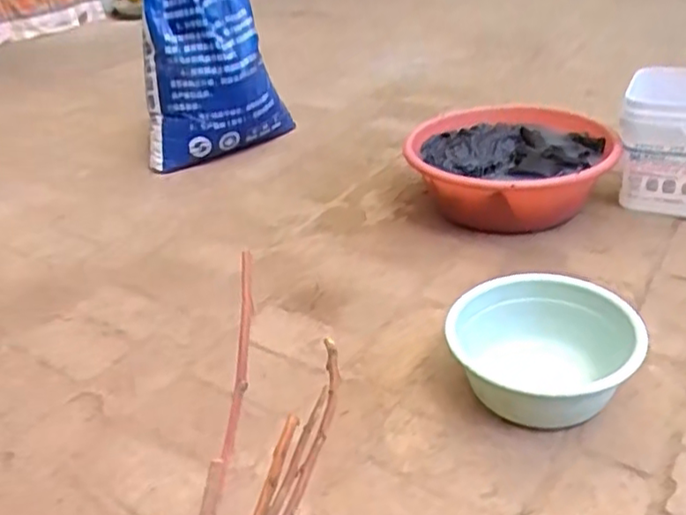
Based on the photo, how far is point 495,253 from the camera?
1274mm

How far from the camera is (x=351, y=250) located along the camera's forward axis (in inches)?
53.20

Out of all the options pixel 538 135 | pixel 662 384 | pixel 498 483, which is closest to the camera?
pixel 498 483

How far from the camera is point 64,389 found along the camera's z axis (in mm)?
1096

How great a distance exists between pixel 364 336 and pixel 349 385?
0.126m

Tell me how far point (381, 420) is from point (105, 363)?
1.739 ft

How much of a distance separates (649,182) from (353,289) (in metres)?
0.642

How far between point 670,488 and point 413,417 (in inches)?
13.55

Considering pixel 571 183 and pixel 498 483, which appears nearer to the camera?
pixel 498 483

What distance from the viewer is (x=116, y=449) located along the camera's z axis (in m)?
0.994

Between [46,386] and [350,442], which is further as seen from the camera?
[46,386]

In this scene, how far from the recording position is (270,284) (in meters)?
1.292

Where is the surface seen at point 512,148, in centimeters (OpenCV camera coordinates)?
(37.0, -23.7, 142.3)

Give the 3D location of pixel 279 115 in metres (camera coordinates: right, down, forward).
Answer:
(-0.182, -0.403, 1.863)

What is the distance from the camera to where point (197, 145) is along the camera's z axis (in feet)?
5.733

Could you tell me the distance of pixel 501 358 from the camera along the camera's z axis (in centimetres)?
98.5

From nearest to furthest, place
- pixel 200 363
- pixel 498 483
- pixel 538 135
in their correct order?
pixel 498 483 < pixel 200 363 < pixel 538 135

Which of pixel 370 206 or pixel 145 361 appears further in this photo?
pixel 370 206

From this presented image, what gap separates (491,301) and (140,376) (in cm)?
60.6

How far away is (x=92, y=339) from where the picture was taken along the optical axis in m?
1.183

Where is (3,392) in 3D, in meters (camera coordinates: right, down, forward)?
(-0.579, 0.231, 1.117)

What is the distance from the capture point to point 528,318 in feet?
3.232

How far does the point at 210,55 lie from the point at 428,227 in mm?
729
